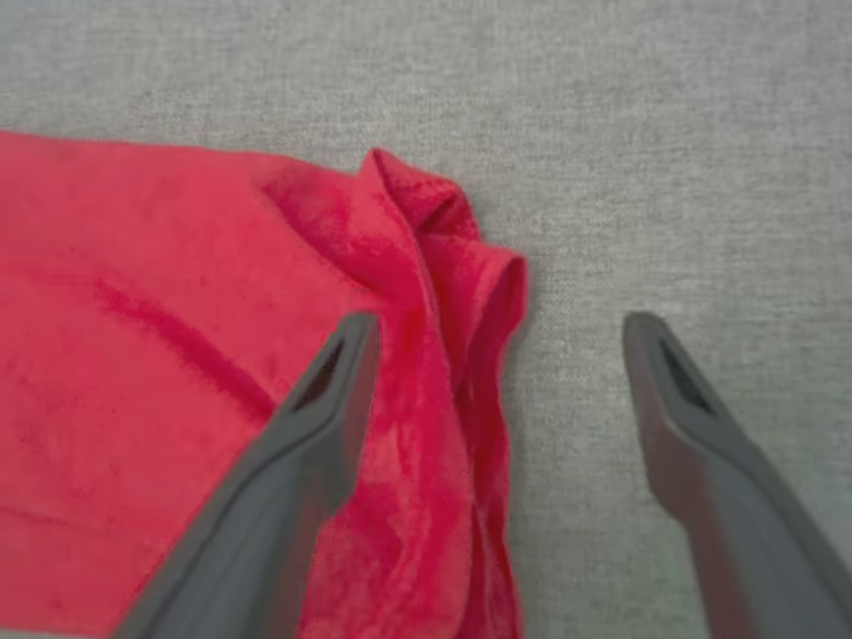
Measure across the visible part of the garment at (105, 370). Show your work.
Real size ≈ 13.4 cm
Opposite edges: (93, 635), (116, 143)
Size in the image = √((116 − 93)² + (635 − 143)²) = 493 px
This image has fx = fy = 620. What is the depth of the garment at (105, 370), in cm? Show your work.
Depth = focal length × real size ÷ size in the image = 620 × 13.4 ÷ 493 = 16.9 cm
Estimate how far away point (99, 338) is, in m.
0.17
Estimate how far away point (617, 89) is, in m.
0.16
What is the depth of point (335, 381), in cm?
9.0
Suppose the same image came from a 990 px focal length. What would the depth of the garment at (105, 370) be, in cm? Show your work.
Depth = focal length × real size ÷ size in the image = 990 × 13.4 ÷ 493 = 26.9 cm
